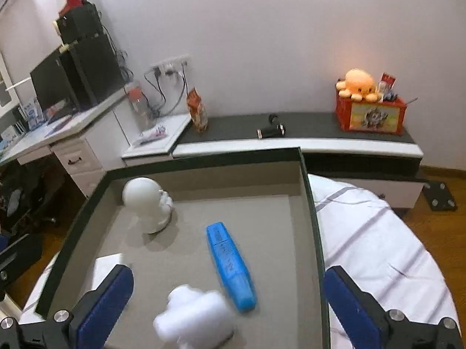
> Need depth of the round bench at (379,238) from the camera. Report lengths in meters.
0.204 meters
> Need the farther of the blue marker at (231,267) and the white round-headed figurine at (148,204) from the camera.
the white round-headed figurine
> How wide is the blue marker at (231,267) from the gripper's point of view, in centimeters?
2.8 centimeters
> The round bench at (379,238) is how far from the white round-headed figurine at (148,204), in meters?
0.263 meters
